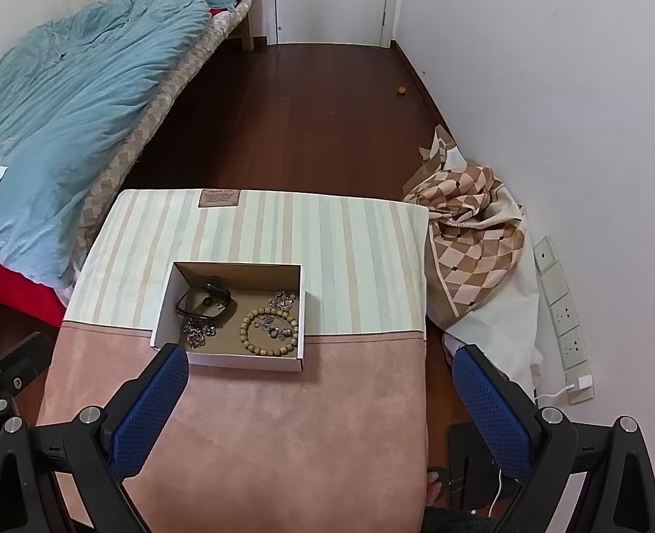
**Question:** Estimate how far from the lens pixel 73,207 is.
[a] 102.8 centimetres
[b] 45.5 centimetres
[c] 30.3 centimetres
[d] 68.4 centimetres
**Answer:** [b] 45.5 centimetres

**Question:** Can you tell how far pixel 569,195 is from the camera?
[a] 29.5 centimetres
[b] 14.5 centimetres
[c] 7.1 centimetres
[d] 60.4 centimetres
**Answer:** [d] 60.4 centimetres

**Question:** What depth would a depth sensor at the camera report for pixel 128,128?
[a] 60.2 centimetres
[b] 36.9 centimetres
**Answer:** [a] 60.2 centimetres

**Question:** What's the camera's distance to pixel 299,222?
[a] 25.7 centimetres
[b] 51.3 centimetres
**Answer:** [b] 51.3 centimetres

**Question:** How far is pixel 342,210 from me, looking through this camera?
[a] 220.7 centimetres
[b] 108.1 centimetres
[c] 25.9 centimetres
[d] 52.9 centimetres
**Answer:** [d] 52.9 centimetres

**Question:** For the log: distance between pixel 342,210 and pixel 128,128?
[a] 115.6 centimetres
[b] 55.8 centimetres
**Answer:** [b] 55.8 centimetres

